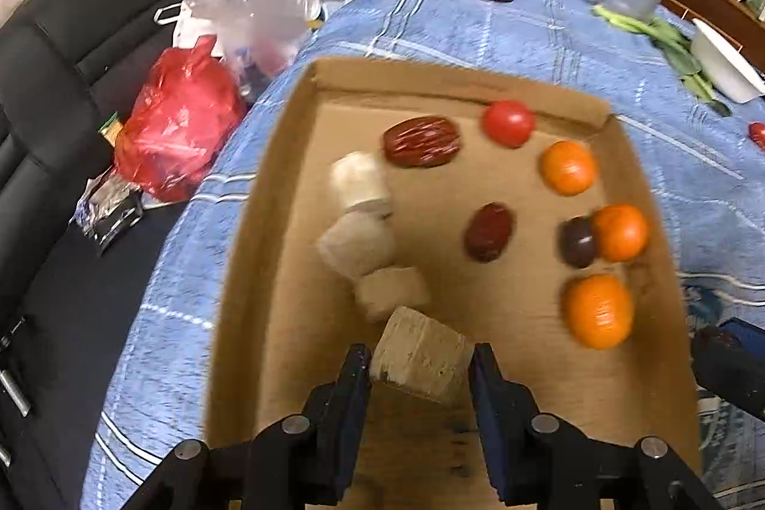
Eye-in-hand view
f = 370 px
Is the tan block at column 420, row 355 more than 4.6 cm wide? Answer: No
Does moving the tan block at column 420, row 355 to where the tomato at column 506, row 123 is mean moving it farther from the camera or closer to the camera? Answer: Farther
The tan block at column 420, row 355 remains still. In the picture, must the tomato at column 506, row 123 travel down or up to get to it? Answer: Down
